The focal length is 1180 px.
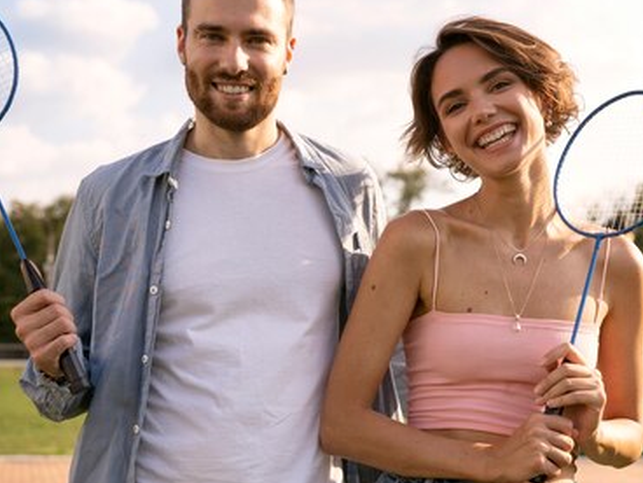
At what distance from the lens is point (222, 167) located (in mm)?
3776

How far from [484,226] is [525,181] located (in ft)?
0.58

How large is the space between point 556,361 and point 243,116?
1.24 metres

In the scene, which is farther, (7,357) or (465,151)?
(7,357)

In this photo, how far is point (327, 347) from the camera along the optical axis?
3636mm

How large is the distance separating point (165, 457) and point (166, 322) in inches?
15.9

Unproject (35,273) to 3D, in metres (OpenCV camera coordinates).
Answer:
(-0.84, 0.10, 3.51)

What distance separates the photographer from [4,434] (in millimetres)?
24352

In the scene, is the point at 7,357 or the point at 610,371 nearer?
the point at 610,371

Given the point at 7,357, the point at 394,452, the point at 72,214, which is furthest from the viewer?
the point at 7,357

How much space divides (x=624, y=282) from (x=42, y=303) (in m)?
1.67

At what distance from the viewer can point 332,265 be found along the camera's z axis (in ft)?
12.0

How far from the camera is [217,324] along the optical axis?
3565 mm

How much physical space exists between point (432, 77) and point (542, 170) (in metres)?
0.43

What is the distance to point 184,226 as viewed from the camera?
12.1ft

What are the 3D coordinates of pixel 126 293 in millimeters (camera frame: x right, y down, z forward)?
(-598, 158, 3655)

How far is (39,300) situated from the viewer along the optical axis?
3.33 m

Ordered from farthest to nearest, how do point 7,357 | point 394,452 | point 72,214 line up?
point 7,357 → point 72,214 → point 394,452

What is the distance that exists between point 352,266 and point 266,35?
760 mm

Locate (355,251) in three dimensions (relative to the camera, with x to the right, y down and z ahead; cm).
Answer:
(11, 3, 375)

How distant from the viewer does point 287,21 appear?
375cm

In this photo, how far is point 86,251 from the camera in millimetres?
3751

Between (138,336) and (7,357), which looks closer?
(138,336)
